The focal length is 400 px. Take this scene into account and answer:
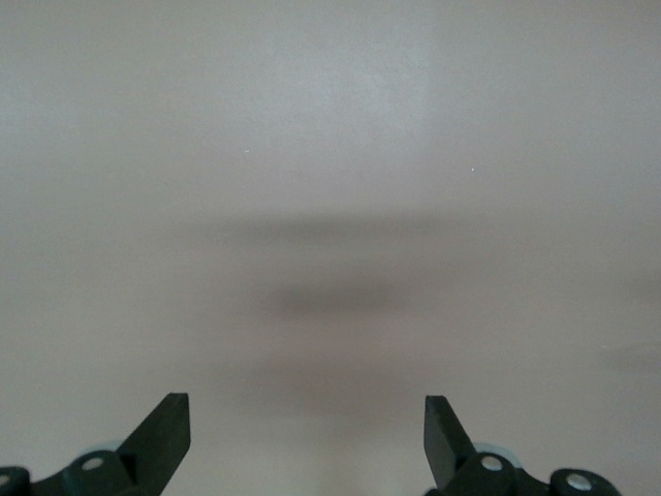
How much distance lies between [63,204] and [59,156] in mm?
59

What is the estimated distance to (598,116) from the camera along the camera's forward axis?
469 millimetres

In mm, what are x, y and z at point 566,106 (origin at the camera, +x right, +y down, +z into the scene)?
(274, -172, 468)

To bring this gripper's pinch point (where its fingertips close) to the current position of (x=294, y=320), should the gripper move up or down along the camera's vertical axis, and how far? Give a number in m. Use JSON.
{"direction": "down", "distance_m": 0.030}

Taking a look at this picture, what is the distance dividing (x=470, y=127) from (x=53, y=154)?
1.684 ft

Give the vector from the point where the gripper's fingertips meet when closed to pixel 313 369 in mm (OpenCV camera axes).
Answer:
(-18, 100, 392)

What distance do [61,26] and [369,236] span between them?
1.426ft

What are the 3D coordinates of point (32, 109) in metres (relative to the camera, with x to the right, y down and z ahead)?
(-0.365, -0.174, 0.481)

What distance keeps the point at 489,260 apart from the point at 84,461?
49.1cm

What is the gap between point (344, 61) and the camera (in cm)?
46.1

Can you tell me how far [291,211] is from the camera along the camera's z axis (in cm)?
50.5

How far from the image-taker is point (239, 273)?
526 mm

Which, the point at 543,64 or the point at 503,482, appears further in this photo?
the point at 543,64

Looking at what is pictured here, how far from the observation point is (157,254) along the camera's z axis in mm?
522

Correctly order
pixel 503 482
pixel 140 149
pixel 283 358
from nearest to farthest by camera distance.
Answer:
pixel 503 482 < pixel 140 149 < pixel 283 358

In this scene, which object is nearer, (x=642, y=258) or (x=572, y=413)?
(x=642, y=258)

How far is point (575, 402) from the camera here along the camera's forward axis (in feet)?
1.840

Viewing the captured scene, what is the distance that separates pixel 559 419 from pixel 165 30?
0.722 meters

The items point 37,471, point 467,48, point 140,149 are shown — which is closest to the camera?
point 467,48

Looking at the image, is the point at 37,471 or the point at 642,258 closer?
the point at 642,258

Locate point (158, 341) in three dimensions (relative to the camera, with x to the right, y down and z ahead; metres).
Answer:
(-0.243, 0.123, 0.552)

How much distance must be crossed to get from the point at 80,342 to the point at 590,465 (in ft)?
2.479

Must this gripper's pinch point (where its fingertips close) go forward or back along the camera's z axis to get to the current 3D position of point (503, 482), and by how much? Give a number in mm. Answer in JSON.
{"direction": "back", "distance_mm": 68}

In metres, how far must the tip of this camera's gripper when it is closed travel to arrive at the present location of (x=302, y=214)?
0.360

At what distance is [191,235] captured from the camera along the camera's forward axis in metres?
0.515

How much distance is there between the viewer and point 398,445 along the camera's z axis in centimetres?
58.4

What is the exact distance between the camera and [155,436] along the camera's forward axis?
4.83 inches
